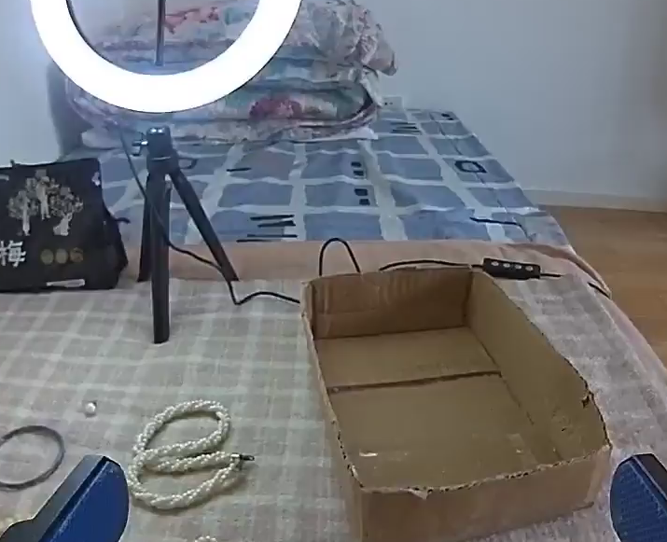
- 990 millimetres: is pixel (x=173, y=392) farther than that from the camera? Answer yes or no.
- No
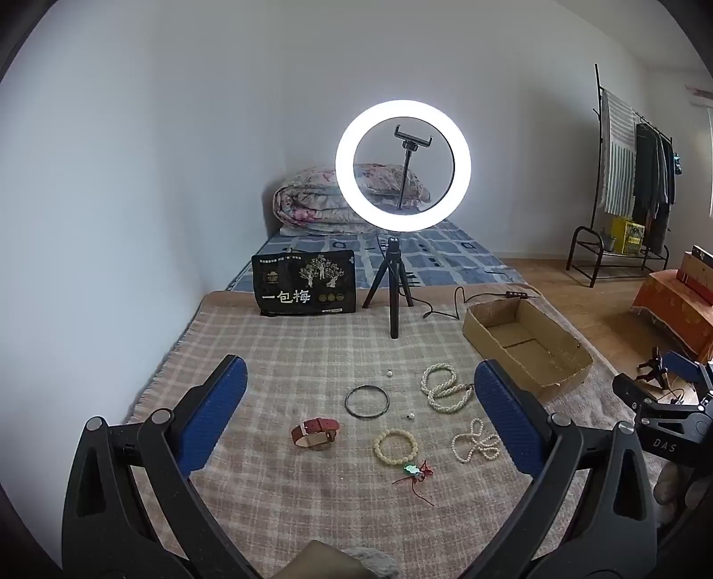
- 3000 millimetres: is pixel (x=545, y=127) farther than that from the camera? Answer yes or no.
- No
